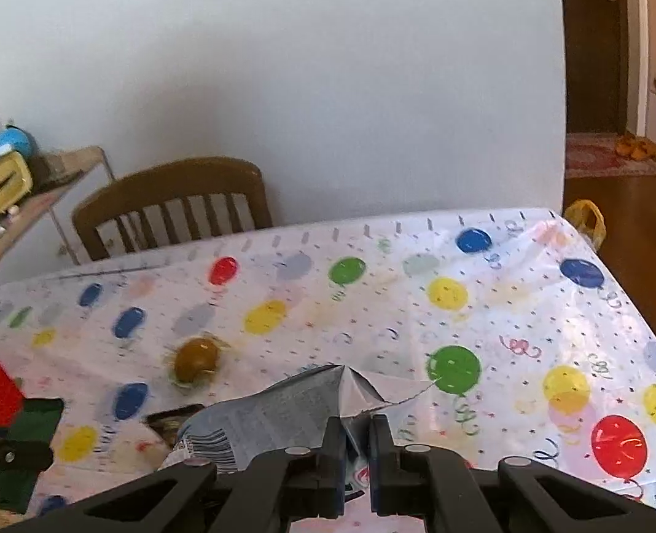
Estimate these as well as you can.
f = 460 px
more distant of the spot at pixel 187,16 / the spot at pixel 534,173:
the spot at pixel 534,173
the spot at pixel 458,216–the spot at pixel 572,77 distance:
247 centimetres
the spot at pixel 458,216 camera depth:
54 centimetres
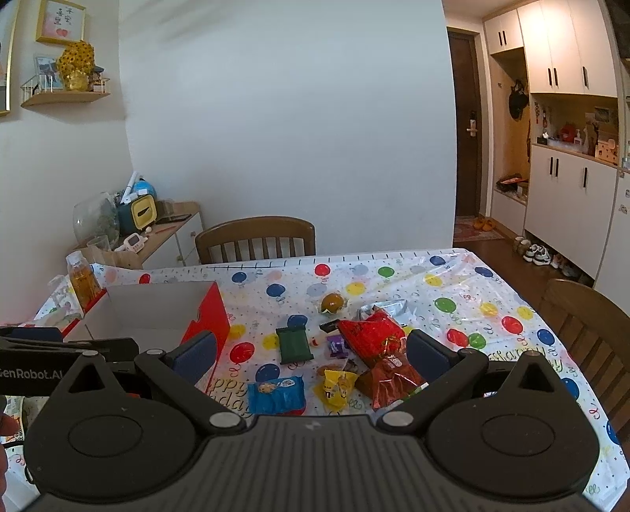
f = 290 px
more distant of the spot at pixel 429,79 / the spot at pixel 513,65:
the spot at pixel 513,65
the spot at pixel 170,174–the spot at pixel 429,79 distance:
132 centimetres
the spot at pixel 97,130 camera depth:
95 centimetres
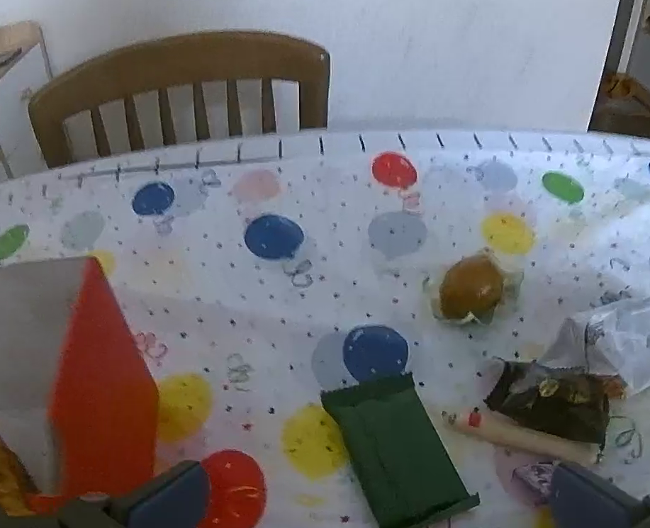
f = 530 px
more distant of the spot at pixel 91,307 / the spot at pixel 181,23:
the spot at pixel 181,23
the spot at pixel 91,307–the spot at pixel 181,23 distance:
95 centimetres
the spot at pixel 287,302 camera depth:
34 centimetres
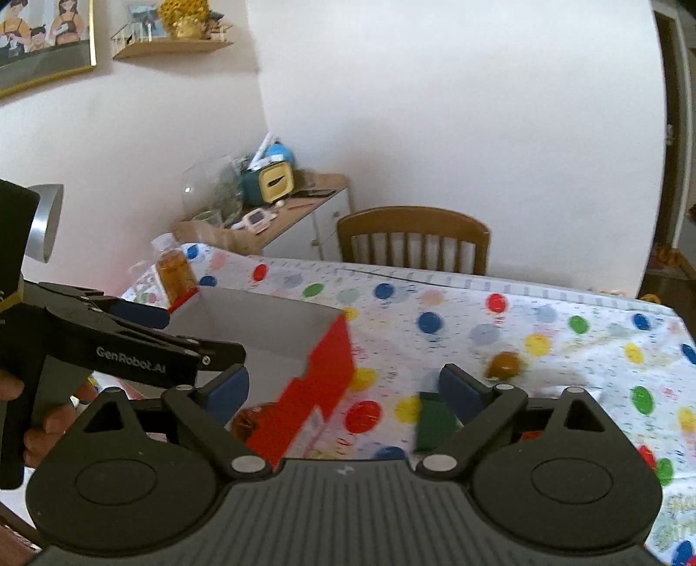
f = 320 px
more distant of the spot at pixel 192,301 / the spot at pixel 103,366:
the spot at pixel 192,301
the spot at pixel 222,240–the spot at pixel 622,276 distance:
145 centimetres
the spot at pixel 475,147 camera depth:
100 centimetres
